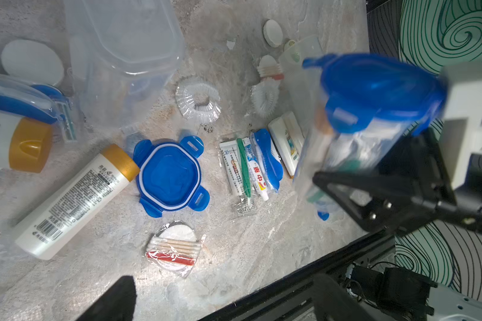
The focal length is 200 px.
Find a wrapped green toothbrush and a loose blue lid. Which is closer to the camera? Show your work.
Wrapped green toothbrush: pixel (243, 168), depth: about 33.4 cm
Loose blue lid: pixel (170, 174), depth: about 27.2 cm
Depths: 27.2 < 33.4
Closer to the camera: loose blue lid
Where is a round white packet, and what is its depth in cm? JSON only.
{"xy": [174, 249], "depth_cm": 26.9}
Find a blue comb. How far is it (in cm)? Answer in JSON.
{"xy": [268, 159], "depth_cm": 36.7}
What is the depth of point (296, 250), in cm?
40.4
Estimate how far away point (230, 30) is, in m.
0.344
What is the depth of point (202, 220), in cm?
29.7
